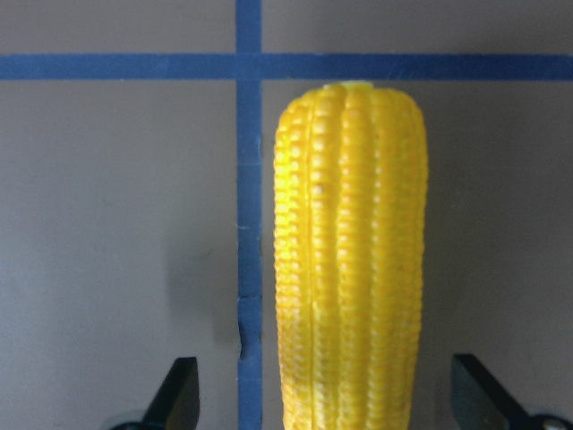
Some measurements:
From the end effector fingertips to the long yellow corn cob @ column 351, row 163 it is 3 in.
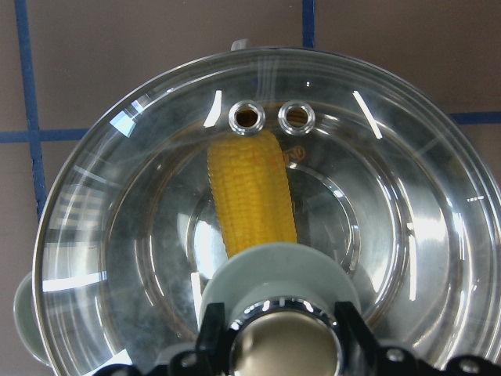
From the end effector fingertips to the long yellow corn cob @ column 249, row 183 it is 4 in.
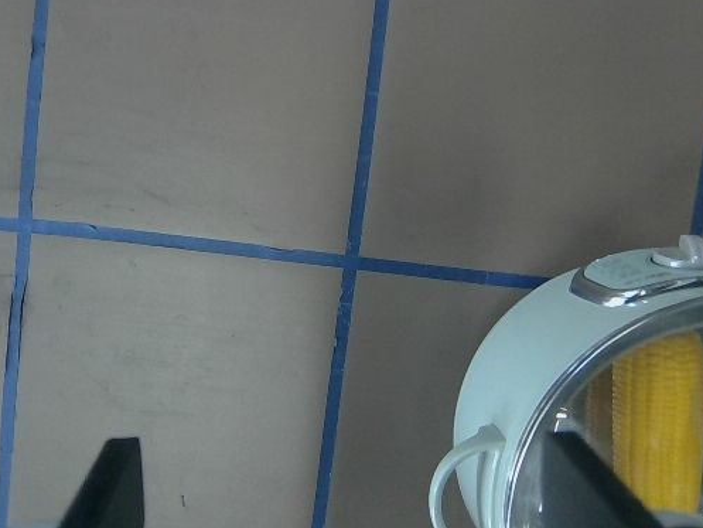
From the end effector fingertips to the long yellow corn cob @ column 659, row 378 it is 12 in.
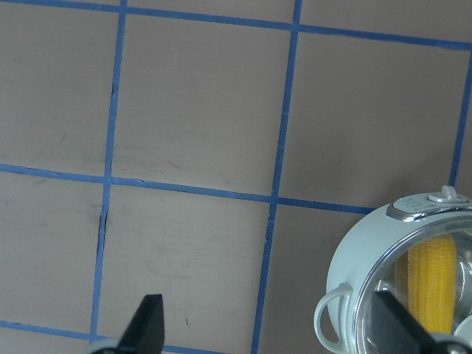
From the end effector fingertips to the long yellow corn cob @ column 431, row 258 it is 12 in.
